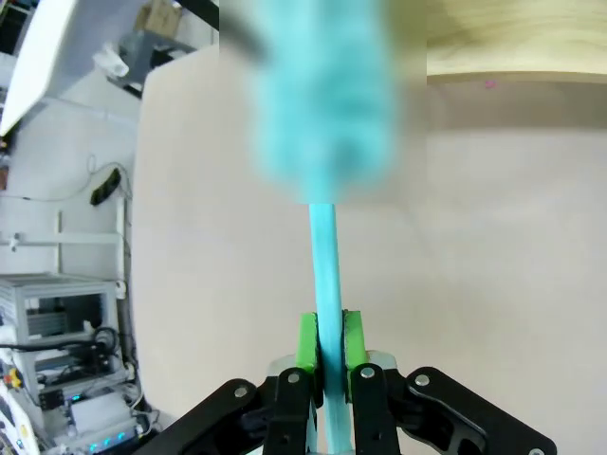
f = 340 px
Q1. Need to know the nearer one: pixel column 330, row 380 or pixel column 502, row 59.
A1. Pixel column 330, row 380.

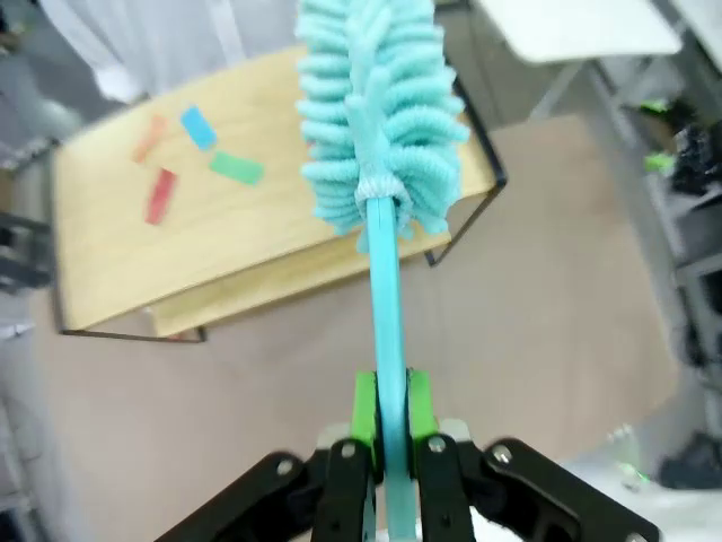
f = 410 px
Q2. Need to know the nearer one: pixel column 432, row 258 or the scraps at column 199, row 127.
A2. The scraps at column 199, row 127.

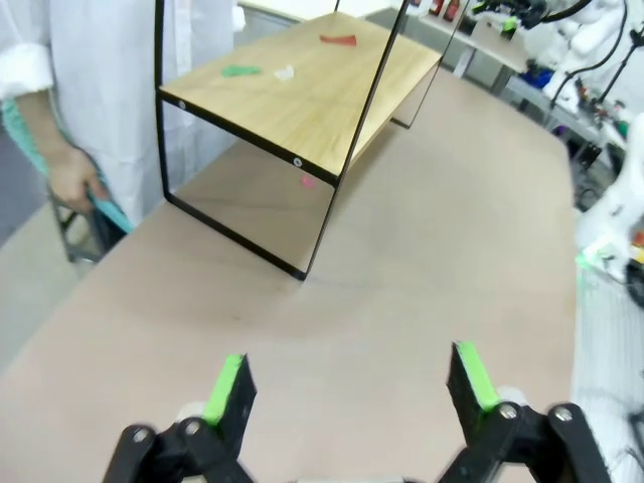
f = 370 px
Q3. Need to know the nearer one: pixel column 152, row 325 or pixel column 63, row 94.
A3. Pixel column 152, row 325.

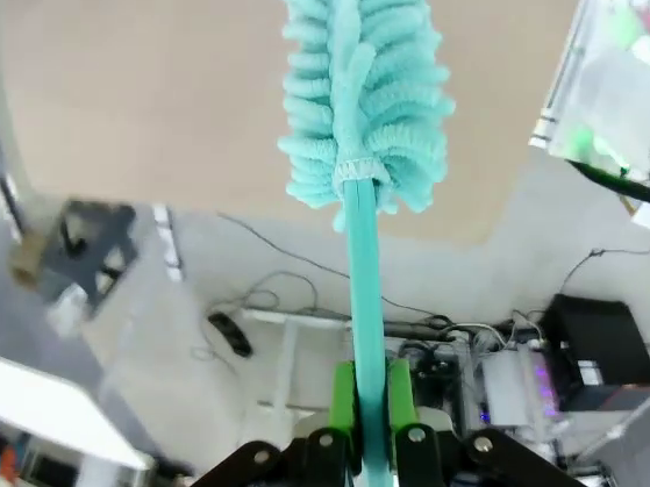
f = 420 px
Q4. Need to know the nearer one: pixel column 341, row 292 or the duster handle at column 366, row 291.
A4. The duster handle at column 366, row 291.

